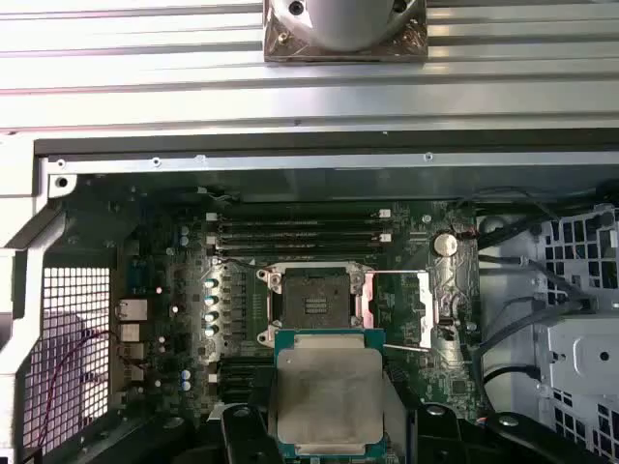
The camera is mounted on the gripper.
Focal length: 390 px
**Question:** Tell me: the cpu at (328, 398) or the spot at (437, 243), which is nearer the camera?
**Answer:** cpu at (328, 398)

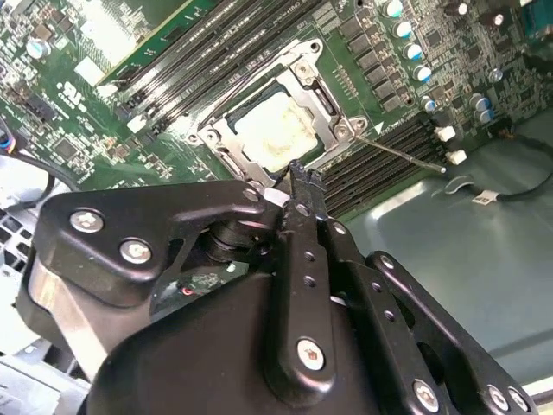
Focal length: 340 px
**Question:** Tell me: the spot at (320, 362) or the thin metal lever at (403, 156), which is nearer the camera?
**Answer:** spot at (320, 362)

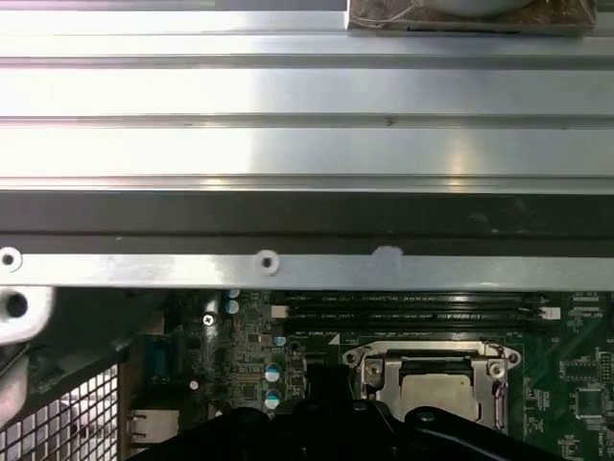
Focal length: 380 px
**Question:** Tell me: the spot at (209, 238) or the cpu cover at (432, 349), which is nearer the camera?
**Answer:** spot at (209, 238)

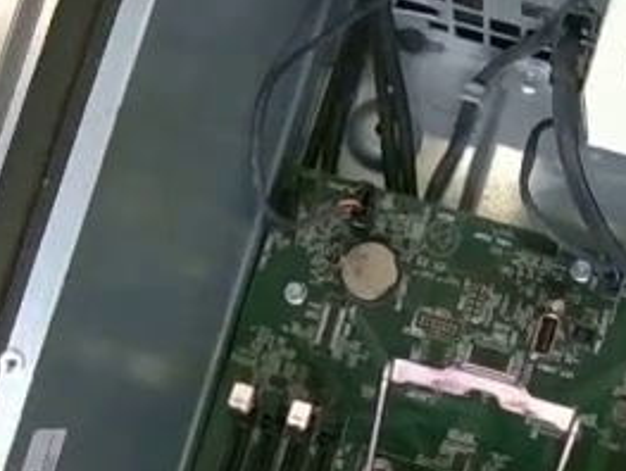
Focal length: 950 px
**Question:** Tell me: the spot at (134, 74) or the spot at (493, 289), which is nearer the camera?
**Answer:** spot at (134, 74)

